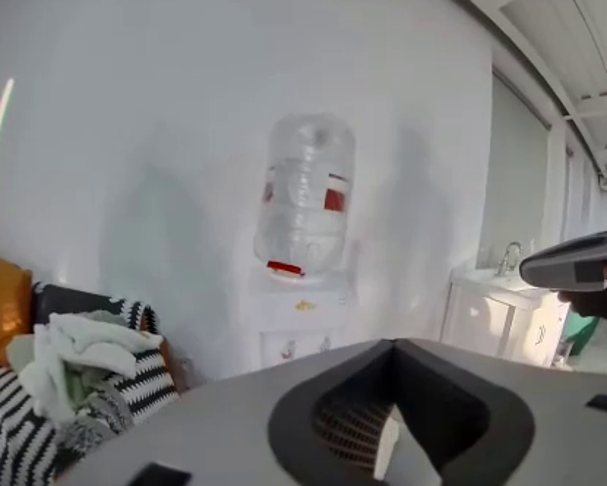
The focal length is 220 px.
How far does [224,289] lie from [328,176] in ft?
1.85

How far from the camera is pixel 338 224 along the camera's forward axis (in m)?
0.63

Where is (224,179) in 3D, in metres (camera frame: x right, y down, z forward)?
(-0.287, -0.220, 0.796)

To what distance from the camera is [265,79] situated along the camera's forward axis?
2.505ft

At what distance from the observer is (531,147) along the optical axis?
4.162 feet

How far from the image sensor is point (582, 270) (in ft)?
0.27

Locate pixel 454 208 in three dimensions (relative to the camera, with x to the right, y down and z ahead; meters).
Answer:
(0.813, -0.190, 1.008)

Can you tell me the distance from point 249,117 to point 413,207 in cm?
80.5

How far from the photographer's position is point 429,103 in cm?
89.4

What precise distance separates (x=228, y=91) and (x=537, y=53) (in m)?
2.41

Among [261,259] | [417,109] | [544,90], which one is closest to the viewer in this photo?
[261,259]

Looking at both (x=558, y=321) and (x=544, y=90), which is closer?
(x=558, y=321)

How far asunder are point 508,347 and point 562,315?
60.2 cm

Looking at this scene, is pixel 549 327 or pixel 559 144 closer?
pixel 549 327

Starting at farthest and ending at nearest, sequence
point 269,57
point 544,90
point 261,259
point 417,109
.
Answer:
1. point 544,90
2. point 417,109
3. point 269,57
4. point 261,259

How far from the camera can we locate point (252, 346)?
57.5cm

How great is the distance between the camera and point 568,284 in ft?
0.31

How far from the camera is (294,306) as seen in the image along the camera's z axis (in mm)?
571

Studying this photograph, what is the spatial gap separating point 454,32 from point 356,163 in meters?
1.24

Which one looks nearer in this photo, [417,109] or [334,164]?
[334,164]

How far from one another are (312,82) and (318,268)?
73.6 centimetres

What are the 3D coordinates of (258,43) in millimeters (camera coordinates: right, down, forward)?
(-240, -780, 731)

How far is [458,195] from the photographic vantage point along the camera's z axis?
39.62 inches
